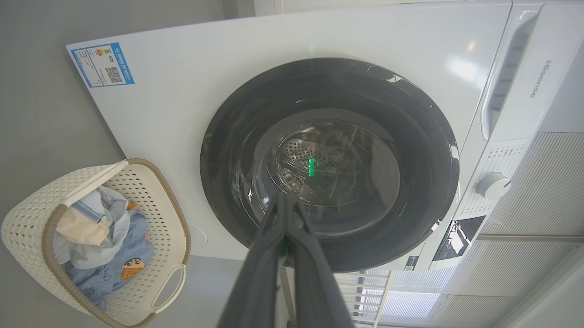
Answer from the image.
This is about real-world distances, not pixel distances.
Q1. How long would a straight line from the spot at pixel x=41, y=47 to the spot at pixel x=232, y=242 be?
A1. 54.1 cm.

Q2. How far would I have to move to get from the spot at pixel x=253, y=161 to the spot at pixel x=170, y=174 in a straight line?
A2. 19.9 cm.

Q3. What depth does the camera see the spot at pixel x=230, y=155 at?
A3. 40.2 cm.

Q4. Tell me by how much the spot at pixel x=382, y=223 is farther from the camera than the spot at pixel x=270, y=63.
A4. 13.1 cm.

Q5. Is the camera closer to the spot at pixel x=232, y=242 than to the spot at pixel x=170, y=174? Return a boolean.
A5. False

